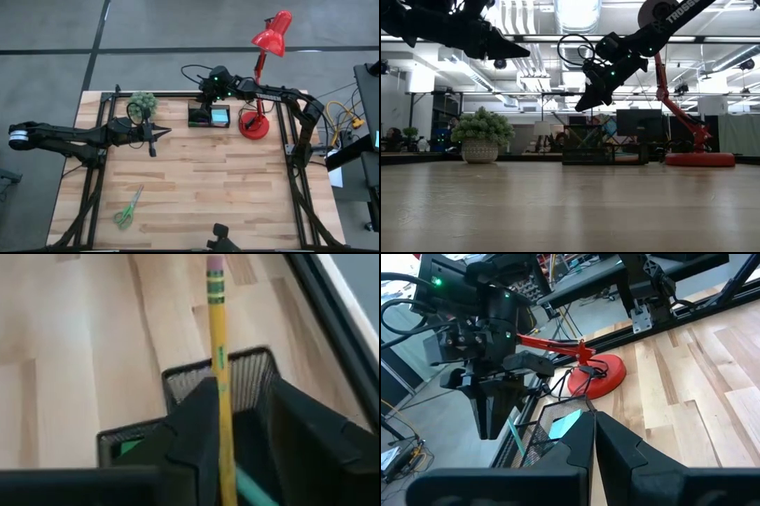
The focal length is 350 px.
gripper tip distance to the organizer at x=240, y=379 - 76 mm
